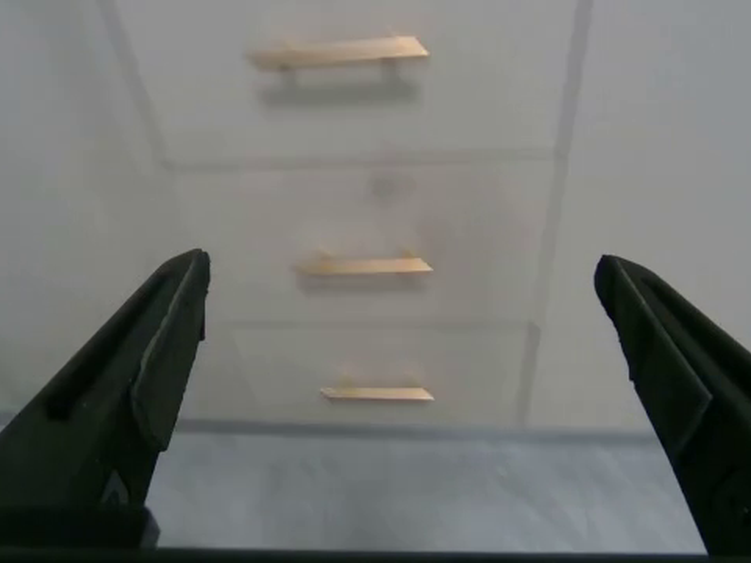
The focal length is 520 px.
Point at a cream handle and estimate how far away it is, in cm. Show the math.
Location: (387, 47)
Endpoints: (251, 60), (421, 45)
Size in the image = sqrt((421 - 251)^2 + (60 - 45)^2) = 171 px
True size: about 14.7 cm
Distance = focal length * true size / size in the image = 520 * 14.7 / 171 = 44.7 cm
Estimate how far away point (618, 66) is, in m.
0.422
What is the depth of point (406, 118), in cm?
46.5
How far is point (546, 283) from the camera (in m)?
0.572
